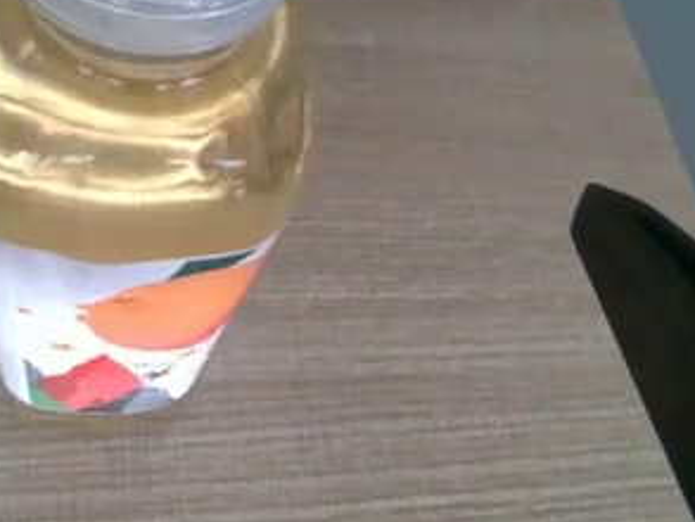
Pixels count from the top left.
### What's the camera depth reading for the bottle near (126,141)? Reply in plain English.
From the viewpoint of this photo, the bottle near (126,141) is 0.106 m away.

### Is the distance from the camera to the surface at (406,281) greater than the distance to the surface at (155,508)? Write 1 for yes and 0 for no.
1

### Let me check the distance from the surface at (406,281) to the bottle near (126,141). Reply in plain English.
A straight line from the surface at (406,281) to the bottle near (126,141) would be 0.196 m long.

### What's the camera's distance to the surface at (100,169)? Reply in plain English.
Looking through the camera, the surface at (100,169) is about 0.108 m away.

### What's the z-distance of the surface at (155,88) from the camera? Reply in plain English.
In this image, the depth of the surface at (155,88) is roughly 0.101 m.

